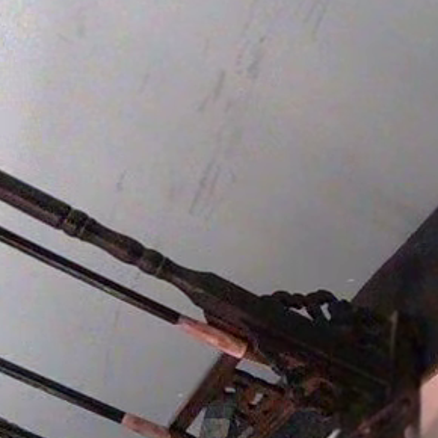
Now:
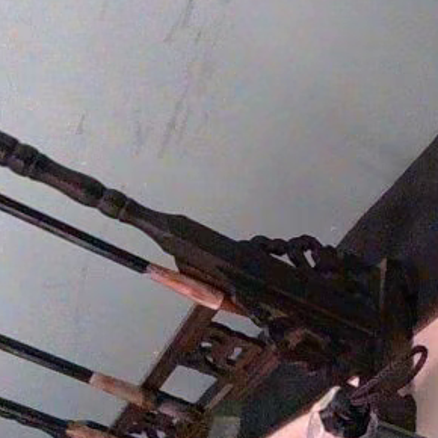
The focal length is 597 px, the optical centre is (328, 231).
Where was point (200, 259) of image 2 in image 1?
[226, 311]
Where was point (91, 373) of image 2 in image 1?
[123, 414]
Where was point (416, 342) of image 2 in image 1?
[422, 391]
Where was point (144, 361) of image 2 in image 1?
[172, 404]
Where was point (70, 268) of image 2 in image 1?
[103, 313]
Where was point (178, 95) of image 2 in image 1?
[209, 158]
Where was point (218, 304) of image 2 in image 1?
[241, 353]
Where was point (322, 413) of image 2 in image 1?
out of view
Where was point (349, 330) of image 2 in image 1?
[360, 379]
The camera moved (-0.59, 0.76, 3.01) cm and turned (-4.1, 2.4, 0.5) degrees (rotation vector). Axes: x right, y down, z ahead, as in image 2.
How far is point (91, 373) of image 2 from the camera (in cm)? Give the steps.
In image 1: (123, 414)
Lens distortion: small
With the camera's turn undone = (123, 414) rotated by (4.1, -2.4, -0.5) degrees = (100, 372)
Disparity in x = 100 - 91 = 9 px, too small to triangulate
Estimated depth ≈ 35.4 cm
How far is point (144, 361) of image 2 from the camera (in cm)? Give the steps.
In image 1: (172, 404)
Lens distortion: small
With the camera's turn undone = (172, 404) rotated by (4.1, -2.4, -0.5) degrees = (149, 362)
Disparity in x = 149 - 144 = 5 px, too small to triangulate
Estimated depth ≈ 67.8 cm
